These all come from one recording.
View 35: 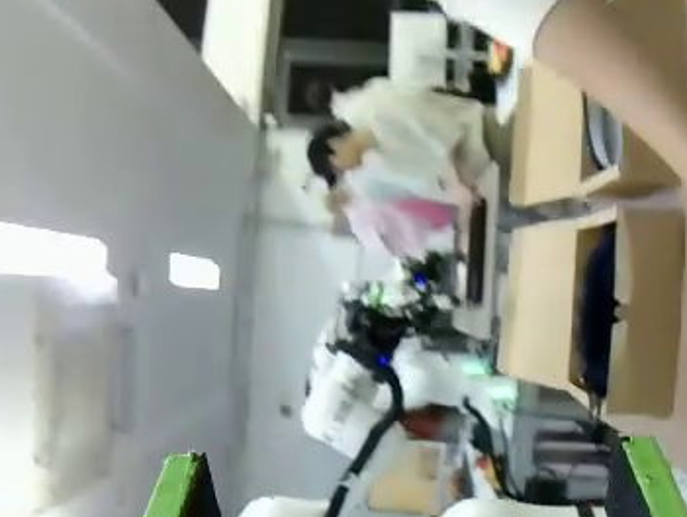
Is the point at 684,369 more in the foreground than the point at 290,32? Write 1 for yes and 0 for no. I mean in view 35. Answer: 1
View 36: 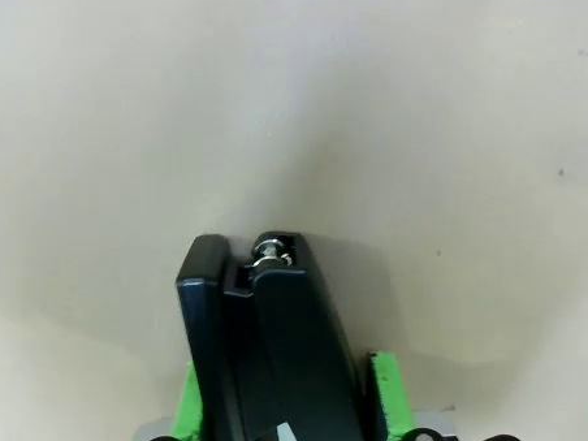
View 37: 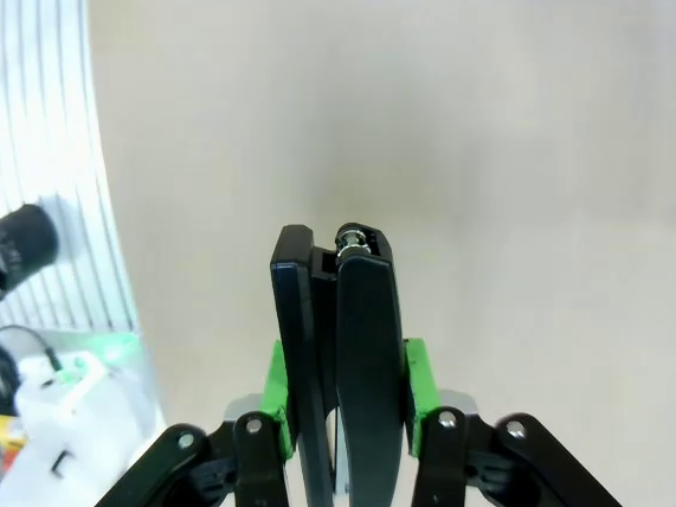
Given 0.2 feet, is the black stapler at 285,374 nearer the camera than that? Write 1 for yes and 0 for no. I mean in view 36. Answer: 0
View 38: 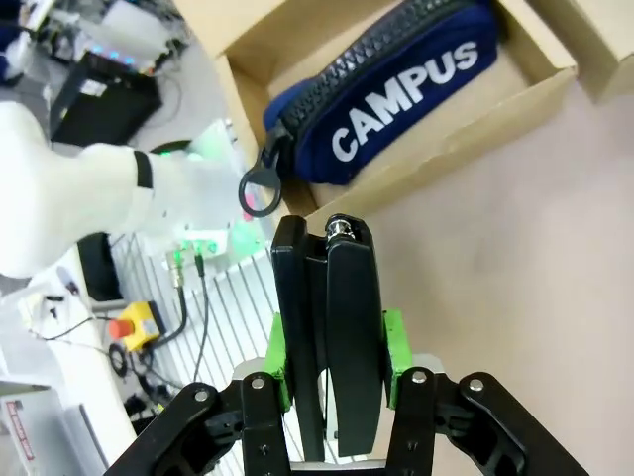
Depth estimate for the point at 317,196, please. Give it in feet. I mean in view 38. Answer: 1 foot
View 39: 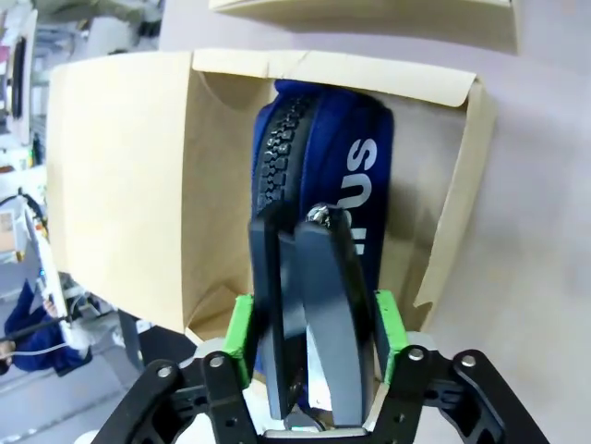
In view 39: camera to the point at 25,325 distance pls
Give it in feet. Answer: 5 feet
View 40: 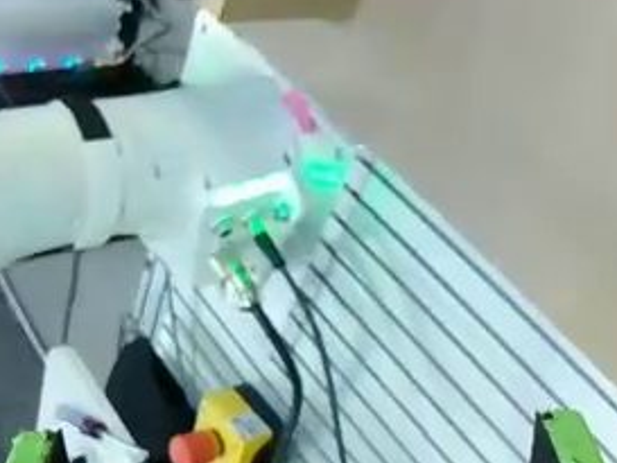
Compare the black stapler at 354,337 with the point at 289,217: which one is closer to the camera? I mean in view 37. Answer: The black stapler at 354,337
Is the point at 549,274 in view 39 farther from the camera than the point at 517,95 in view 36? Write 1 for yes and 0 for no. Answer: 1
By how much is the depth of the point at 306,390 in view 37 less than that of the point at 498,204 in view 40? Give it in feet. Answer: 1 foot
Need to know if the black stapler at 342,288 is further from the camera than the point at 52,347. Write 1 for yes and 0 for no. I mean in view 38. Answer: 0
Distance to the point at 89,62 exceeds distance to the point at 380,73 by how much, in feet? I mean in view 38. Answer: 4 feet
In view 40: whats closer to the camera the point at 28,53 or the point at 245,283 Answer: The point at 245,283
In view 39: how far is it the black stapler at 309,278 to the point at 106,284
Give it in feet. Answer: 1 foot
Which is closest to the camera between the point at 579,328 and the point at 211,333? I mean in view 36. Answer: The point at 211,333
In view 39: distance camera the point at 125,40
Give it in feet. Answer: 6 feet
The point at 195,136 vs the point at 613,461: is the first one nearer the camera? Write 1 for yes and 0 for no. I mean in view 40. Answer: 0
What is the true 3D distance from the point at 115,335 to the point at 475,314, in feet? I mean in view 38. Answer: 2 feet
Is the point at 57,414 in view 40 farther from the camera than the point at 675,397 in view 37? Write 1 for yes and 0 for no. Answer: 1
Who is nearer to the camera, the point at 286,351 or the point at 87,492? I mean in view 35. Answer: The point at 87,492
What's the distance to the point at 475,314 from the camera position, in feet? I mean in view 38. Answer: 1 foot
